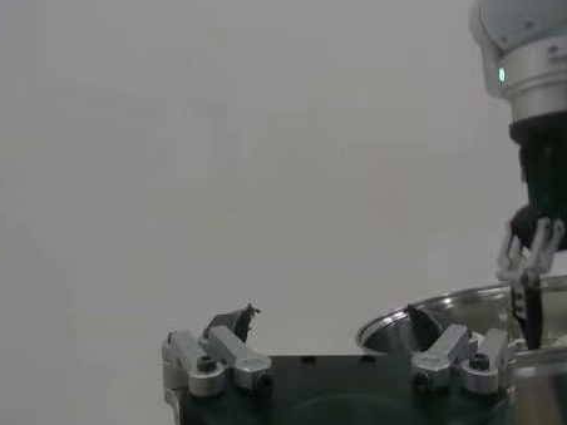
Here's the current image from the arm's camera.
which farther the spot at pixel <6, 261> vs the spot at pixel <504, 105>: the spot at pixel <504, 105>
camera depth of the spot at pixel <52, 202>: 67.8 centimetres
sensor-to-spot at pixel <75, 23> distance: 69.4 centimetres
the spot at pixel <469, 256> distance from lens: 74.6 centimetres
